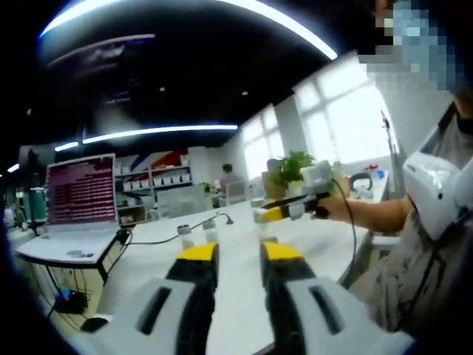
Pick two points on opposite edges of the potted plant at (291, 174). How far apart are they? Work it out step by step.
Actual size ~ 31.3 cm
Endpoints: (286, 188), (300, 151)
Apparent size = sqrt((300 - 286)**2 + (188 - 151)**2) = 40 px
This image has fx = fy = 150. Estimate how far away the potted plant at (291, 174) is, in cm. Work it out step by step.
Distance from the camera = focal length * actual size / apparent size = 150 * 31.3 / 40 = 117.4 cm
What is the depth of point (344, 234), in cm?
34.1
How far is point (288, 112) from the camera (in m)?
3.08
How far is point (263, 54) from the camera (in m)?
1.96
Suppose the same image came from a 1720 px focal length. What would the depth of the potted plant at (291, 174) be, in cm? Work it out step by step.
Distance from the camera = focal length * actual size / apparent size = 1720 * 31.3 / 40 = 1345.9 cm
